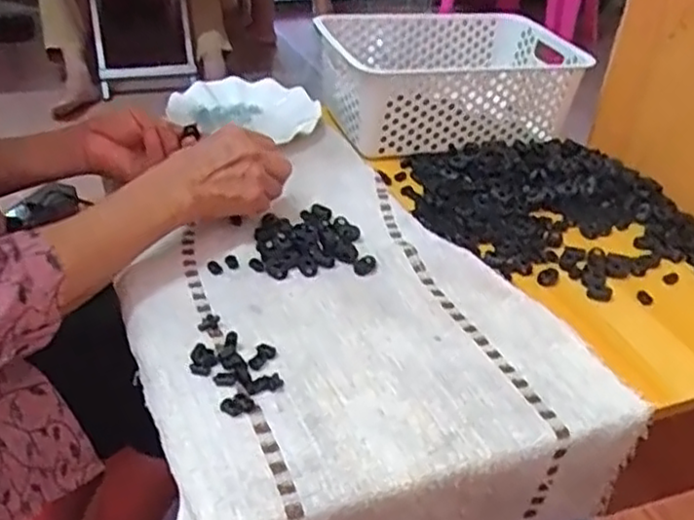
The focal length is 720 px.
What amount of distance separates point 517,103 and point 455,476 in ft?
1.668

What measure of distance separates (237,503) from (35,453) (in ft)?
0.737

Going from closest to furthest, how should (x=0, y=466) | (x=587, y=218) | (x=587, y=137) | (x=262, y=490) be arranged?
(x=262, y=490)
(x=0, y=466)
(x=587, y=218)
(x=587, y=137)

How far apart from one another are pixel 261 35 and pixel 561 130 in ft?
6.228

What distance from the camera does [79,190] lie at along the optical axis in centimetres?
71.9

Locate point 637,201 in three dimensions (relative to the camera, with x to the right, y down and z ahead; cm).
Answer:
(31.2, -6.3, 77.8)

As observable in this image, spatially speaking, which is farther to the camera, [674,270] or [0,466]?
[674,270]

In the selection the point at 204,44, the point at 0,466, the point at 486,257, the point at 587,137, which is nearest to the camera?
the point at 0,466

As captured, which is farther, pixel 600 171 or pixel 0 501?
pixel 600 171

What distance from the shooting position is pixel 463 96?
2.697 ft

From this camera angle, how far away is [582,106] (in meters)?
0.883

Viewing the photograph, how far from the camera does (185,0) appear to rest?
192.6 cm

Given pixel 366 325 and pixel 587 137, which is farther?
pixel 587 137

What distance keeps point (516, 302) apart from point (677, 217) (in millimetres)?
252

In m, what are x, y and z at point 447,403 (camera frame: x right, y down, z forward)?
(0.075, 0.106, 0.533)

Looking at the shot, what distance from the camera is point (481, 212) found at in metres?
0.741

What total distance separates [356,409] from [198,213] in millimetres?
244

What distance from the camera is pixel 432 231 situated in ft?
2.354

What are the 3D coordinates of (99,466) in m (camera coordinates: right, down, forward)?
(-0.214, 0.179, 0.621)

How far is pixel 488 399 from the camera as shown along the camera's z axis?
1.778ft

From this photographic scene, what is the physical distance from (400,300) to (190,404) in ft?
0.665

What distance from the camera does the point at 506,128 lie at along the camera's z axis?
866 millimetres

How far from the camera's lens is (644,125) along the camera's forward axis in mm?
805
